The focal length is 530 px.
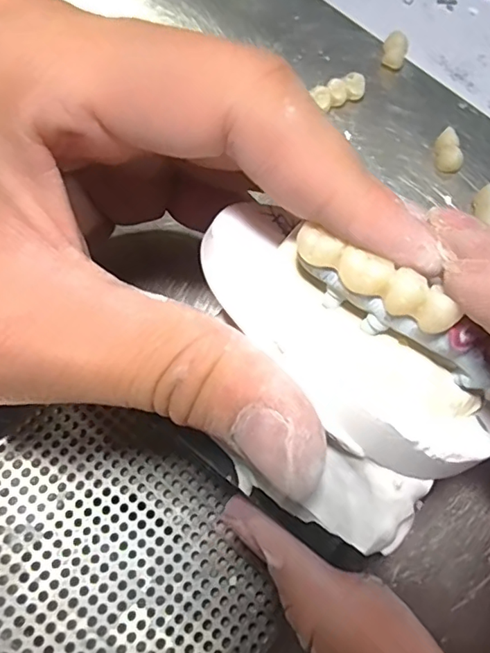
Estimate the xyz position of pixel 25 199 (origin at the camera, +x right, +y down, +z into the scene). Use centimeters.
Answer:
(-3.9, -2.3, 9.8)

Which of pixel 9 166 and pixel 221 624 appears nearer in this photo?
pixel 9 166

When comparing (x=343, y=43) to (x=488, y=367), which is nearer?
(x=488, y=367)

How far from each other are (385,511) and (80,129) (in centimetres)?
8.8

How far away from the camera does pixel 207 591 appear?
6.28 inches

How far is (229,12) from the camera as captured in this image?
195 mm

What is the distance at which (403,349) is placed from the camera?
103mm

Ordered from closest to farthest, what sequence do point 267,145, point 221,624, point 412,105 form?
point 267,145, point 221,624, point 412,105

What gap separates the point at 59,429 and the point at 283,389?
102mm

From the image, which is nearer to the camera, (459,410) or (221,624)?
(459,410)

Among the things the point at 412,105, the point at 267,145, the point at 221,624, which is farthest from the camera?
the point at 412,105

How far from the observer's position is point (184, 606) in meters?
0.157

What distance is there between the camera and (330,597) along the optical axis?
10.7 centimetres

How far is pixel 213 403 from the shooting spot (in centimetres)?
9.5

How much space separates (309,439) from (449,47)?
0.175 m

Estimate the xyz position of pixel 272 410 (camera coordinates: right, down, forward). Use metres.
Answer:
(0.005, 0.014, 0.090)

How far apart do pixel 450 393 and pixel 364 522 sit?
30mm

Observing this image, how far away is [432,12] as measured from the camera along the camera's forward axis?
0.194m

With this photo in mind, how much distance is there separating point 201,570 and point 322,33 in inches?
7.47

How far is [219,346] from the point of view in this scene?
0.312 feet

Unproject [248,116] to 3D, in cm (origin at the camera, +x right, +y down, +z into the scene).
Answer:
(0.1, -3.4, 8.5)

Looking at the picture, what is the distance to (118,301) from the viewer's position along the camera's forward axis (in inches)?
3.95

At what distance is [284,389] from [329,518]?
0.033 metres
